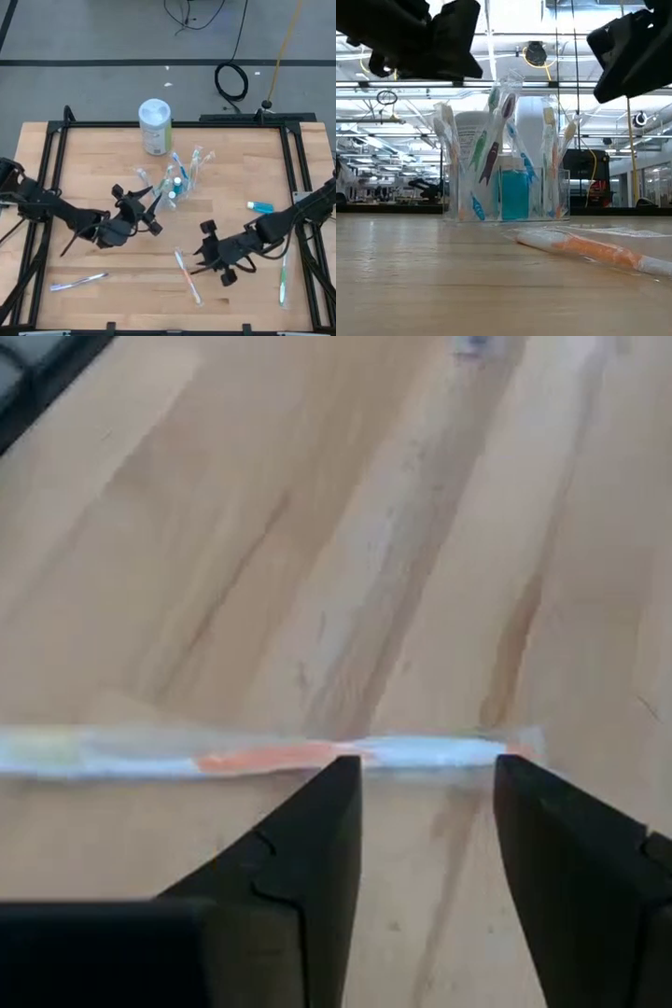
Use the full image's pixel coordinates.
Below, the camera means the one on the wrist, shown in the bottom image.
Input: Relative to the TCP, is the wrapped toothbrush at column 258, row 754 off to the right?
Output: No
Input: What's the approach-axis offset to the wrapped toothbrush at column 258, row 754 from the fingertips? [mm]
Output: 87
